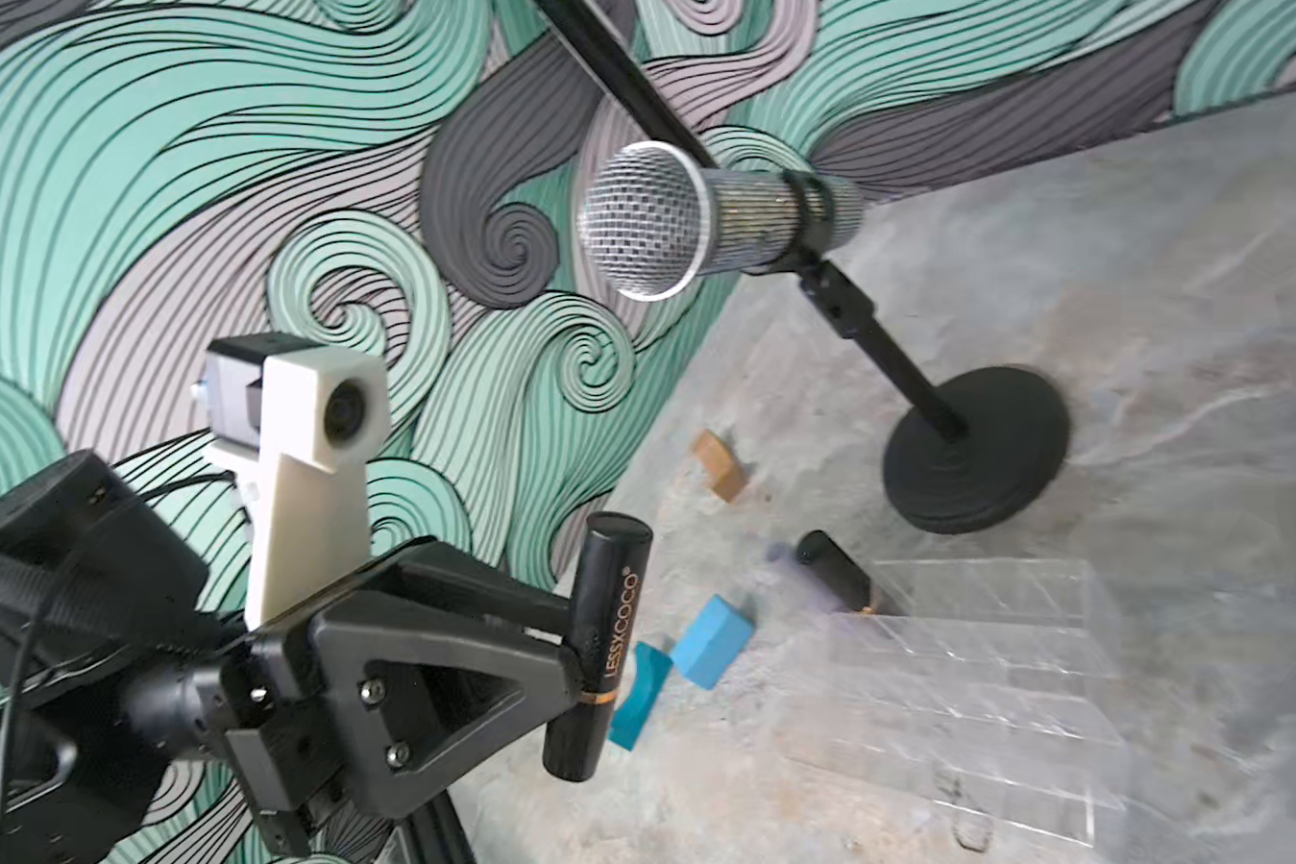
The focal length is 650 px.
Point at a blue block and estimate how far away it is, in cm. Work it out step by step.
Position in the image: (717, 636)
Edges: (686, 677), (736, 610)
Span in the image = sqrt((736 - 686)^2 + (677 - 610)^2) = 84 px
Actual span ≈ 5.6 cm
Depth = focal length * actual span / span in the image = 650 * 5.6 / 84 = 43.3 cm
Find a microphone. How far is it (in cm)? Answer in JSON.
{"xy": [678, 220], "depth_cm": 24.0}
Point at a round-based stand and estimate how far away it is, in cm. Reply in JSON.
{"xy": [960, 484], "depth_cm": 37.0}
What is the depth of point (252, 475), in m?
0.199
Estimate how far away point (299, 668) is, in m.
0.189
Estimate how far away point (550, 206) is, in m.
0.698
